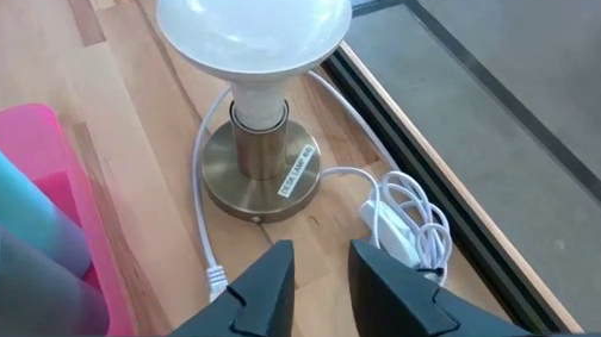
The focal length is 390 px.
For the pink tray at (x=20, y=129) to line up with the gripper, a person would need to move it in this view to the right.
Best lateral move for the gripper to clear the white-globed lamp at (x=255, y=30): right.
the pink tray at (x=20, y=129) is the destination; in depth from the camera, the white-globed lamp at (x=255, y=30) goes farther
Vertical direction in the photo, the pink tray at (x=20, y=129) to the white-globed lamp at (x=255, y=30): up.
